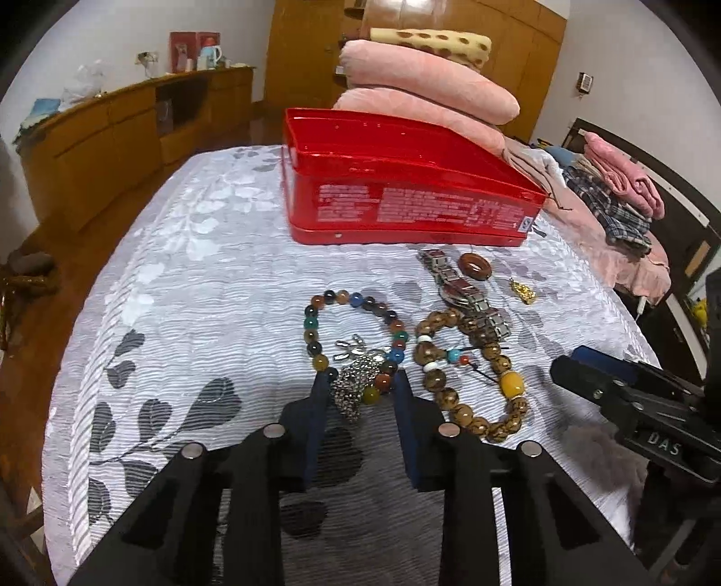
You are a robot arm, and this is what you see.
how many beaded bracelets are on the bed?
two

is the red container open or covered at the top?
open

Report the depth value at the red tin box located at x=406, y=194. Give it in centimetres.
18.4 cm

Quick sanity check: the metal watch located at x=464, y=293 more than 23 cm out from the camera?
No

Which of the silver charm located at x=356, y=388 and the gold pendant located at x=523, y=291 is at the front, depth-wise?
The silver charm

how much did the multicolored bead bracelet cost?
can't tell from a photo

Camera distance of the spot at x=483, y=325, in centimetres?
16.0 cm

